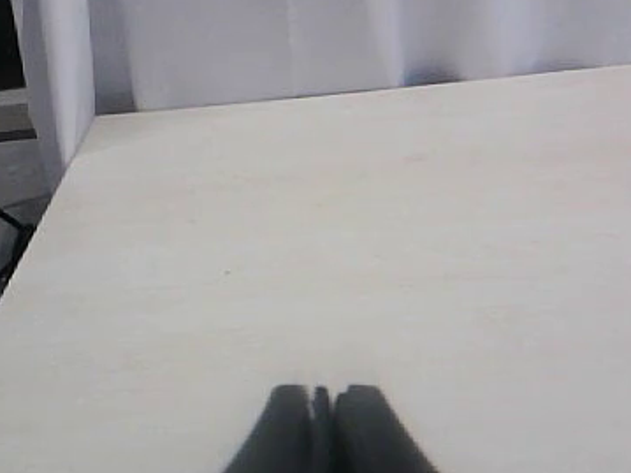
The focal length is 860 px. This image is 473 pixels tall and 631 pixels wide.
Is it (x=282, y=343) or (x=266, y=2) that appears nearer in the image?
(x=282, y=343)

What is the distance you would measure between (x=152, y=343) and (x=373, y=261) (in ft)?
0.428

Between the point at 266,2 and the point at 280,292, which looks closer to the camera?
the point at 280,292

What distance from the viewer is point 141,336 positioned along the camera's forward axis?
46.2 cm

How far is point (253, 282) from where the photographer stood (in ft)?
1.604

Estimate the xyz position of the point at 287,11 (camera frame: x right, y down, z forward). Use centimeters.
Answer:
(-2.1, -16.9, 65.5)

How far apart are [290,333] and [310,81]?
0.294 meters

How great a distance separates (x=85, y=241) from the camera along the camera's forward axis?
1.819 feet

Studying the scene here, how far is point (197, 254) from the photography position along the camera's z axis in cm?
52.4

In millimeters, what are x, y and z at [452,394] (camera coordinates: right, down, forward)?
(62, 72, 388)

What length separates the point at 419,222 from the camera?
1.697 ft

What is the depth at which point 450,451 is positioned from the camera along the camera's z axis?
35.7 cm

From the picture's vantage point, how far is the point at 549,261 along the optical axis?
465 mm

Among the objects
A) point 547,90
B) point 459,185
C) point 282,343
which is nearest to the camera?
point 282,343

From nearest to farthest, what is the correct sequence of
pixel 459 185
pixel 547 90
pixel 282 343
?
pixel 282 343, pixel 459 185, pixel 547 90

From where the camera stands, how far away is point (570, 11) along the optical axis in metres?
0.652

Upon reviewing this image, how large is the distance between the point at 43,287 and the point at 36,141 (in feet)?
0.768

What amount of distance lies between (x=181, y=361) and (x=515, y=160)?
26.0cm

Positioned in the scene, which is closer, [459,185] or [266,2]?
[459,185]

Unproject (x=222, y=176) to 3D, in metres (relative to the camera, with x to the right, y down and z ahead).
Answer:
(-0.064, -0.041, 0.601)

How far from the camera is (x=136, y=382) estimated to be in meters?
0.430

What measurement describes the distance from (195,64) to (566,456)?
1.471 ft

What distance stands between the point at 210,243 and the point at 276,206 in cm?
5.3
